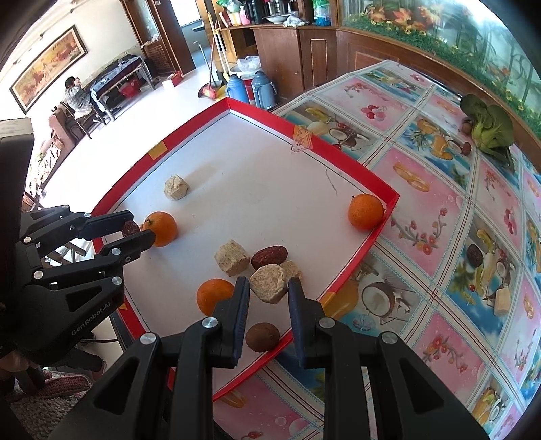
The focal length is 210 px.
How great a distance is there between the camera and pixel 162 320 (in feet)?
0.541

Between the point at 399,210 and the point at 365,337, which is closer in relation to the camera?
the point at 365,337

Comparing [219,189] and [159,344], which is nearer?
[159,344]

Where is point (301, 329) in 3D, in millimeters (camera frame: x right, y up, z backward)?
(13, -41, -78)

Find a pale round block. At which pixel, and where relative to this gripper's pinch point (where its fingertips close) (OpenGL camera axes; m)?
(269, 283), offset (-0.001, 0.005, 0.010)

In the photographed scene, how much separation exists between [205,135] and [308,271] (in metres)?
0.222

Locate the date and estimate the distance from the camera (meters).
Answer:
[269, 258], 0.165 meters

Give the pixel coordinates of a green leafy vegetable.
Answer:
[490, 130]

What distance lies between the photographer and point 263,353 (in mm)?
144

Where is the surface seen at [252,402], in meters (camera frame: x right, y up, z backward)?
(-0.013, -0.145, -0.129)

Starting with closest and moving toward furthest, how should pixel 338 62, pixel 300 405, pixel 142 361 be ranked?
pixel 142 361
pixel 300 405
pixel 338 62

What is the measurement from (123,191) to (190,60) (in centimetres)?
364.2

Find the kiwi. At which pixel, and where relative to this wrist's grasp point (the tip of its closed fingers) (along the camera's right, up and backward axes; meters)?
[262, 336], offset (-0.005, -0.041, -0.007)

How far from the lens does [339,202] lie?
196mm

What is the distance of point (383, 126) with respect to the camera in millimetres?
248

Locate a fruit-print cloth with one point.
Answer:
(440, 210)

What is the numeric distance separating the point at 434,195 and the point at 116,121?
11.597ft

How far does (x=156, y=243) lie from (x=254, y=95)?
5.160ft

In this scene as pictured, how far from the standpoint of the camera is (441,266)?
0.154 m

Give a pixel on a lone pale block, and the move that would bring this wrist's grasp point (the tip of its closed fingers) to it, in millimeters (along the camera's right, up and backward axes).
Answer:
(176, 187), offset (-99, 81, -76)

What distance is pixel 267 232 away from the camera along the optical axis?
0.191m

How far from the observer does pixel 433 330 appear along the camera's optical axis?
5.12 inches

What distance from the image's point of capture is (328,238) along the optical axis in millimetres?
182
